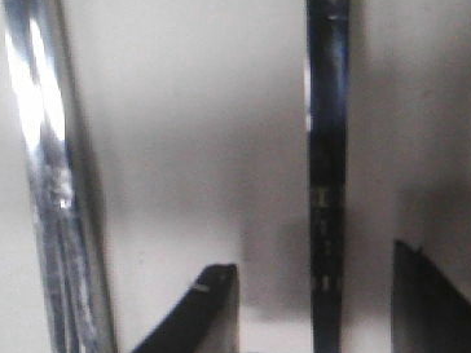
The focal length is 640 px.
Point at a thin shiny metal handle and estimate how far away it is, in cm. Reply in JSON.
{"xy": [79, 314], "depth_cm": 13.9}
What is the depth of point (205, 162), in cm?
12.6
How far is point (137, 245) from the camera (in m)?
0.133
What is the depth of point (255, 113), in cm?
12.2
